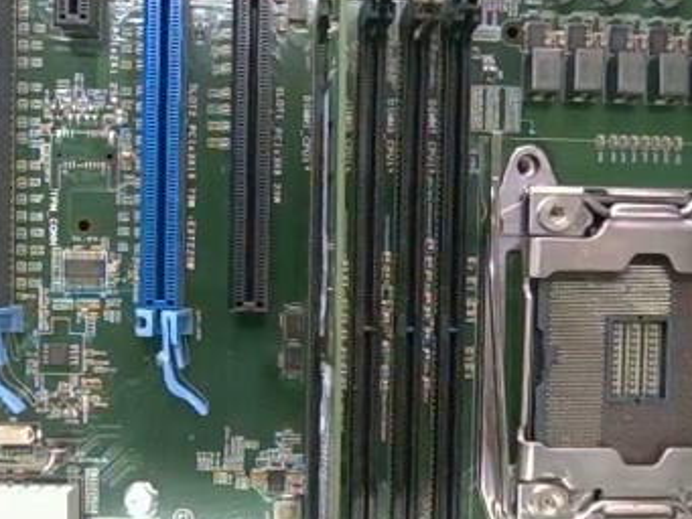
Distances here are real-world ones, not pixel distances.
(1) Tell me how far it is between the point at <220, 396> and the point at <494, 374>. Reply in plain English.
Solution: About 6.8 cm, straight-line.
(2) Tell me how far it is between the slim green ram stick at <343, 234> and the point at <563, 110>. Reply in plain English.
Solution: About 6.3 cm, straight-line.
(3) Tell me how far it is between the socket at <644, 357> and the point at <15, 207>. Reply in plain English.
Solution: About 15.8 cm, straight-line.
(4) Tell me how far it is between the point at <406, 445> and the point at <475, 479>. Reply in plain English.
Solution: About 2.0 cm, straight-line.
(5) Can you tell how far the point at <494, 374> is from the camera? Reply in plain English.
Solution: Looks like 19.7 cm.
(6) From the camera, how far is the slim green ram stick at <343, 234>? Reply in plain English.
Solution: Depth: 19.5 cm.
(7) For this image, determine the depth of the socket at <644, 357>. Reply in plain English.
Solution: Maybe 20.0 cm.
